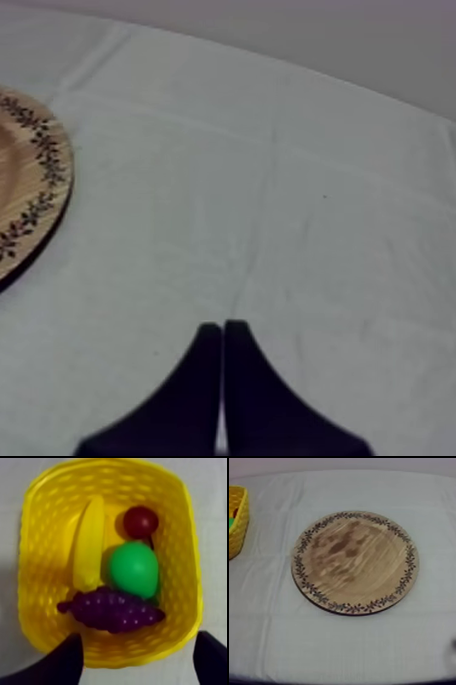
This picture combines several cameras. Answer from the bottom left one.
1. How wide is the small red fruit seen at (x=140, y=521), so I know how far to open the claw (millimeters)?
47
